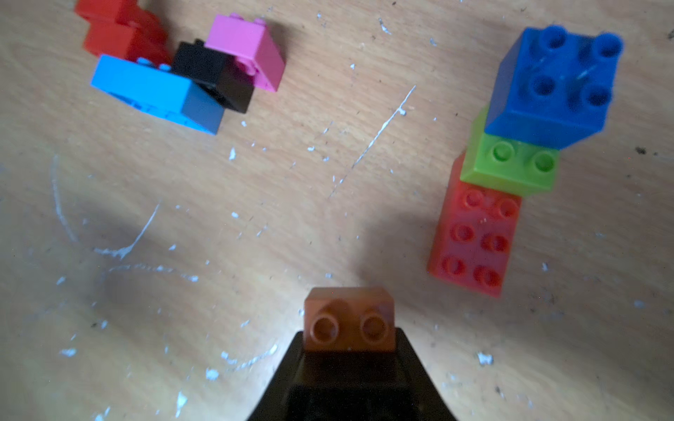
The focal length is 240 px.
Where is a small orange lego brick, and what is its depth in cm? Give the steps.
Pixel: (349, 319)
Endpoints: (304, 319), (394, 319)
Span in the image = 394 - 304 = 90 px
Physical span ≈ 3.0 cm
Distance = focal length * physical span / span in the image = 240 * 3.0 / 90 = 8.0 cm
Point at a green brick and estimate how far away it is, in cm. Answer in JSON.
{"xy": [509, 165], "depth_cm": 9.5}
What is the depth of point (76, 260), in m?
0.167
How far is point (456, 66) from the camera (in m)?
0.147
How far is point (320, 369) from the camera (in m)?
0.069
